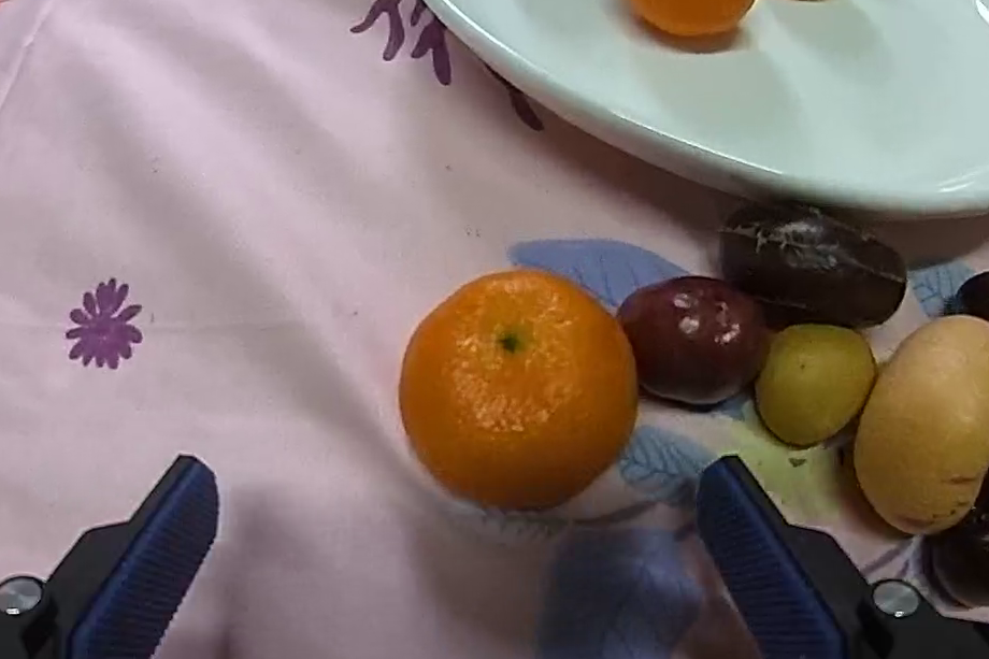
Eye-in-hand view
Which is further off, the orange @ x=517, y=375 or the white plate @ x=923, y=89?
The white plate lies farther out.
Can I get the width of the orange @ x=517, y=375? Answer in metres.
0.044 m, roughly.
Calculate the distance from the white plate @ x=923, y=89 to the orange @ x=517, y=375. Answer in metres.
It's about 0.186 m.
